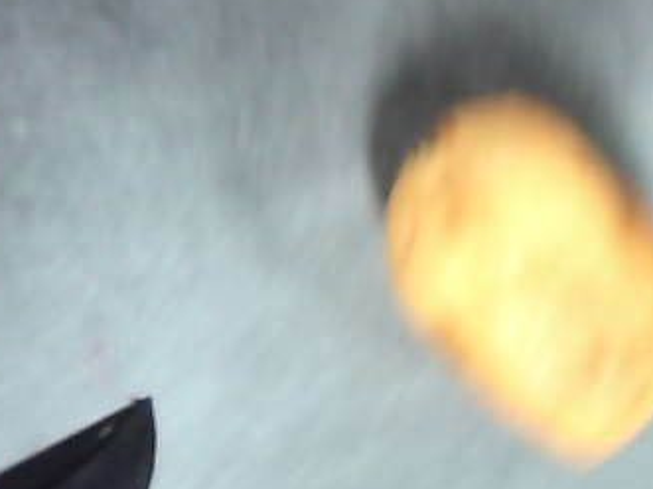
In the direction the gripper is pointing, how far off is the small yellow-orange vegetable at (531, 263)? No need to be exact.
Roughly 0.06 m.

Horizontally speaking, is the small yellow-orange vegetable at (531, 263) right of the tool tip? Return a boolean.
True

